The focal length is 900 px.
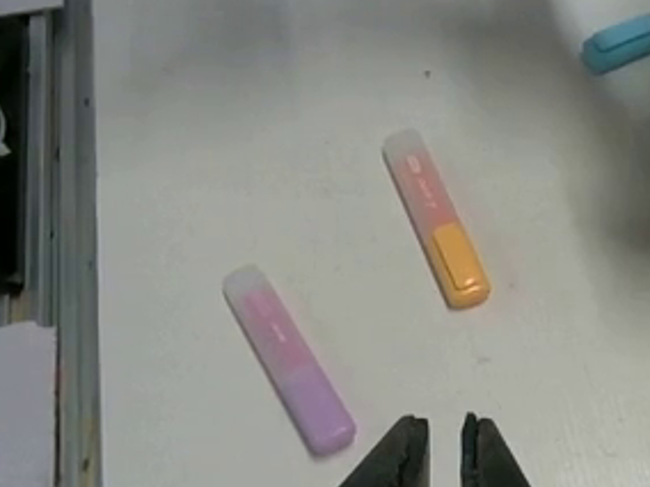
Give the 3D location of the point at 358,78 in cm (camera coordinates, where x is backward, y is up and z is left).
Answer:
(-58.2, 10.3, -2.3)

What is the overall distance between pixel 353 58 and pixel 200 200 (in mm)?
136

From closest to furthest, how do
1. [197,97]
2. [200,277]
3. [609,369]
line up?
[609,369] < [200,277] < [197,97]

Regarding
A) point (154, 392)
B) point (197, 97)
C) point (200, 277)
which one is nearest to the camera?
point (154, 392)

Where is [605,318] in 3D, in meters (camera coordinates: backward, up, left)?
(-0.470, -0.040, -0.152)

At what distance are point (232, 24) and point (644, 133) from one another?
27.6cm

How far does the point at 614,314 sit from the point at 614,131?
12.5 cm

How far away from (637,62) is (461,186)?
146 millimetres

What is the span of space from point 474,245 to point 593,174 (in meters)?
0.086

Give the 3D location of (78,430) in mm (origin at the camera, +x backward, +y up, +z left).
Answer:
(-484, -98, 126)

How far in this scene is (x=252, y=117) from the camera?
57.7 centimetres

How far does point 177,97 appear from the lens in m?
0.594

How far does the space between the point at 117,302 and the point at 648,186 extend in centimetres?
30.9

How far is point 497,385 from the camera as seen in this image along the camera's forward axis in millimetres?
460

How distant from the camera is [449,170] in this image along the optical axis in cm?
53.6

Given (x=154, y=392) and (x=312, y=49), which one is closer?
(x=154, y=392)

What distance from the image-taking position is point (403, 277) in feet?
1.646

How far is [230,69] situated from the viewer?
0.600 metres

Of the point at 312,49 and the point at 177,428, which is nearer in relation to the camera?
the point at 177,428

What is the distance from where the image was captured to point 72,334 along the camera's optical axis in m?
0.516

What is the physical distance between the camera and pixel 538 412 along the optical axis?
1.470 ft

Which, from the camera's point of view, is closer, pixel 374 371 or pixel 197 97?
pixel 374 371

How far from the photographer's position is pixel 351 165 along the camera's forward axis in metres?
0.547
